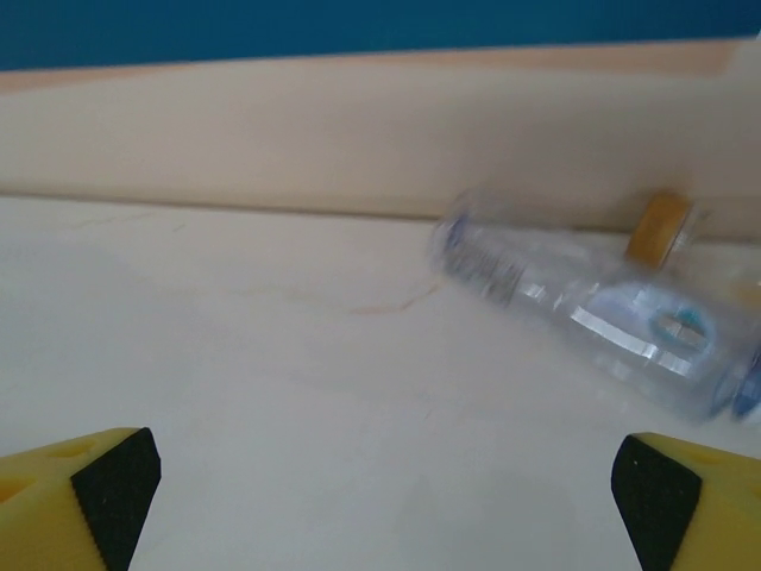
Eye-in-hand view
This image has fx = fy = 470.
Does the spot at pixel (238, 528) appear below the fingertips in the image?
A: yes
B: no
A
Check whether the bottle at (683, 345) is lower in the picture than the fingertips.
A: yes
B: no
B
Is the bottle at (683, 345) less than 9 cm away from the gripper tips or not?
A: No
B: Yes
A
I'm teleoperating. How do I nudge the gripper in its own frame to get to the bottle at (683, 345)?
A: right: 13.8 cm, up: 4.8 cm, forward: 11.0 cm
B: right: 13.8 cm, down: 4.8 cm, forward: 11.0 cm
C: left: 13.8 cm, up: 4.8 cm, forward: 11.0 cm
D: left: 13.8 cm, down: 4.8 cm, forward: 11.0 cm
B
